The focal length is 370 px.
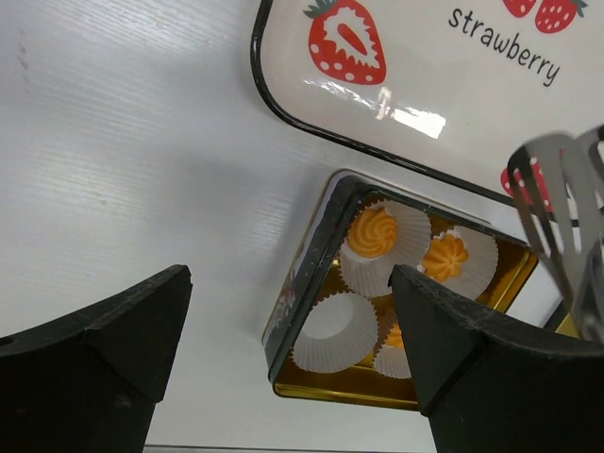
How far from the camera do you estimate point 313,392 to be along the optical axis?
0.944ft

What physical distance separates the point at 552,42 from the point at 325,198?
20.6cm

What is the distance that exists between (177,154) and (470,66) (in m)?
0.21

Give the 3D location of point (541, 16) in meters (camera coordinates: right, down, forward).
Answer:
(0.170, -0.154, 0.262)

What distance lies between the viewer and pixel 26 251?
0.24 m

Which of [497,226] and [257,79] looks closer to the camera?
[257,79]

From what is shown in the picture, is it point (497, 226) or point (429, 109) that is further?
point (497, 226)

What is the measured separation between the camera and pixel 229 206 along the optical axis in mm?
262

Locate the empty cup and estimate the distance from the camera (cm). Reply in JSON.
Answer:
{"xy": [334, 325], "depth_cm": 32.2}

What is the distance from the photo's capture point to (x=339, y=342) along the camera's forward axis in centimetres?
31.9

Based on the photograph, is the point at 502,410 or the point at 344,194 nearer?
the point at 502,410

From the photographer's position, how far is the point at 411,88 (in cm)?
25.8

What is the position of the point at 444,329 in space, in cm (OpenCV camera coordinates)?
(3.6, 2.6, 9.6)

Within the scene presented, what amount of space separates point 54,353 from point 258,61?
19.0 centimetres

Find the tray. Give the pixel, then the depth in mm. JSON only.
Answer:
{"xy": [444, 86], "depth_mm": 264}

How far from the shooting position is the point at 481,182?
0.30 metres

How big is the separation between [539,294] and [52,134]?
17.57 inches

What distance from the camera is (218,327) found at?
0.983 ft

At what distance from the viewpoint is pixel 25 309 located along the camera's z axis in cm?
25.4
